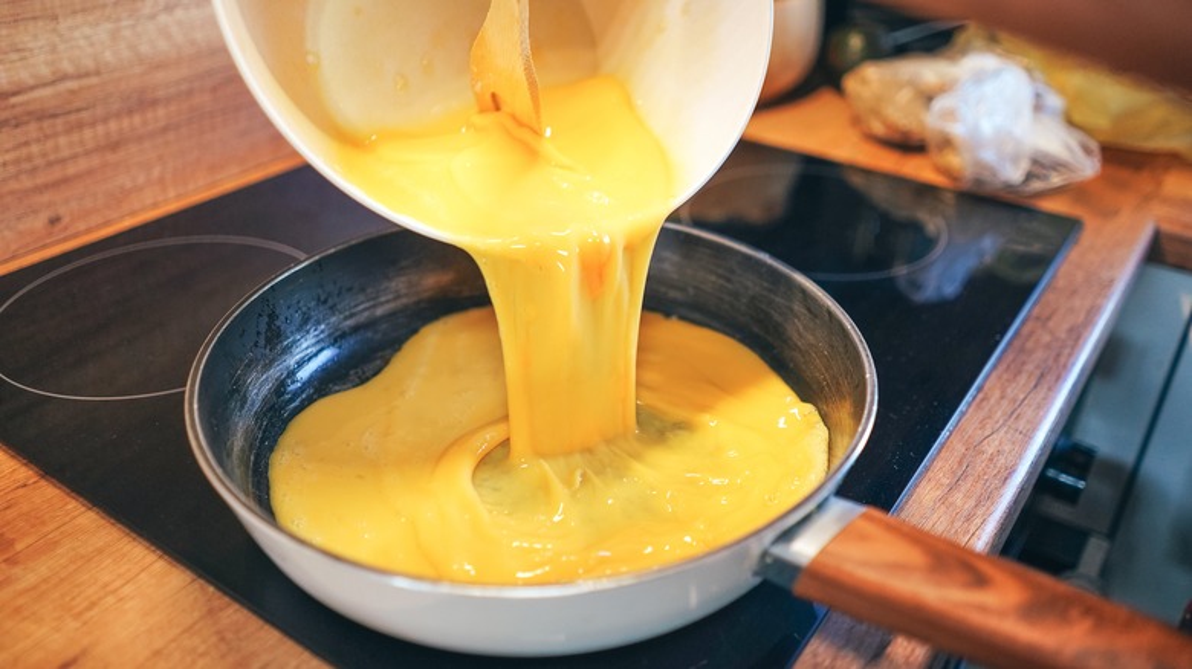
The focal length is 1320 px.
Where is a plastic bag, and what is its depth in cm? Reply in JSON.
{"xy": [974, 119], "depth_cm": 95.8}
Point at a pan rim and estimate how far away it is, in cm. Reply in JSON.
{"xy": [526, 588], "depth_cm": 51.5}
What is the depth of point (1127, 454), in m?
0.95
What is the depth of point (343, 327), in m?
0.77
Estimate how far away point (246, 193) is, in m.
0.93
